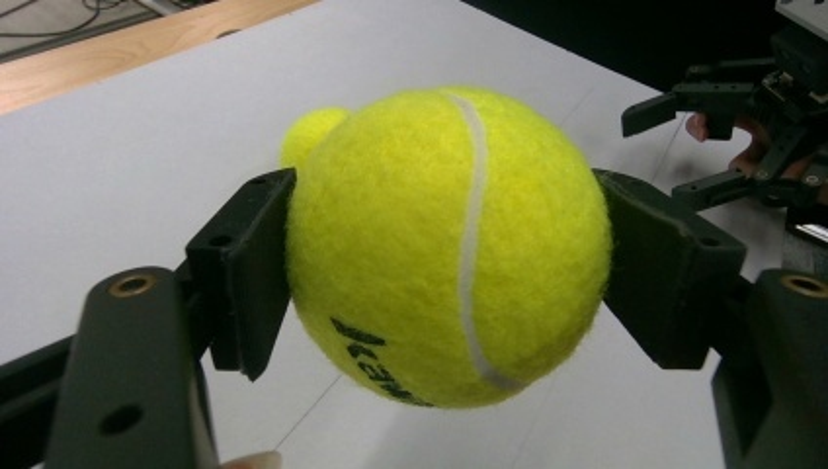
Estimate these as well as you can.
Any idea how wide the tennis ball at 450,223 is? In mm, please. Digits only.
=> 55
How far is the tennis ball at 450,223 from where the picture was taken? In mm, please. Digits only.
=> 58
